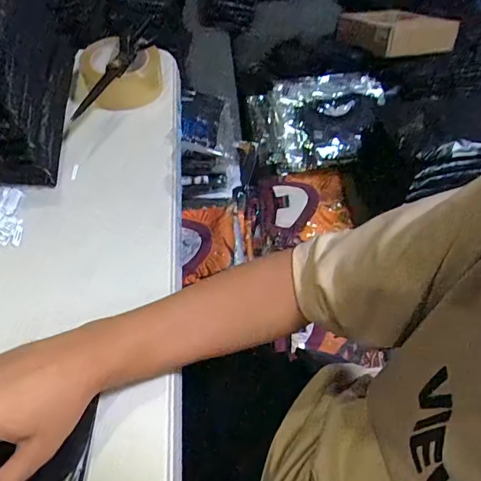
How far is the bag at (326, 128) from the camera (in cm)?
107.3
